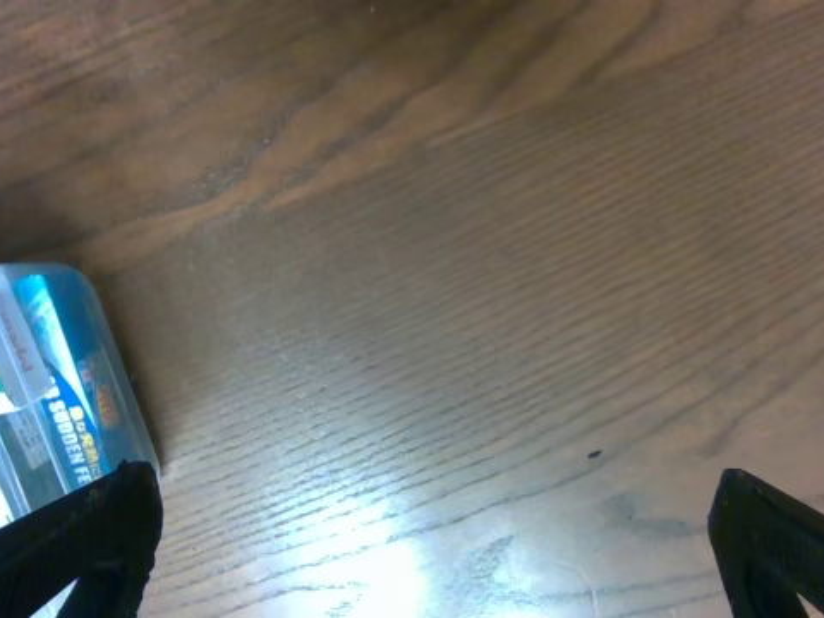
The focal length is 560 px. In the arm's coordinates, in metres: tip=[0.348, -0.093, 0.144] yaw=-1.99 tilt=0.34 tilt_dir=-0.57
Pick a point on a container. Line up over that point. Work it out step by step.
Container: at (18, 423)
Spot straight below the gripper: (417, 351)
Gap right in the image ≈ -0.143 m
Gap up in the image ≈ -0.016 m
Image right, in the arm's axes = (cos(yaw), sin(yaw)) = (cos(-1.99), sin(-1.99)) = (-0.407, -0.913)
Image up, in the arm's axes = (-sin(yaw), cos(yaw)) = (0.913, -0.407)
Move = gap right × image right + gap up × image up = -0.143 × (-0.407, -0.913) + (-0.016) × (0.913, -0.407) = (0.044, 0.137) m
Target = tip + move = (0.348, -0.093) + (0.044, 0.137) = (0.392, 0.044) m
Distance to move = √(0.044² + 0.137²) = 0.144 m
Lined up already (within 0.02 m)? 0.144 ≥ 0.02, so no
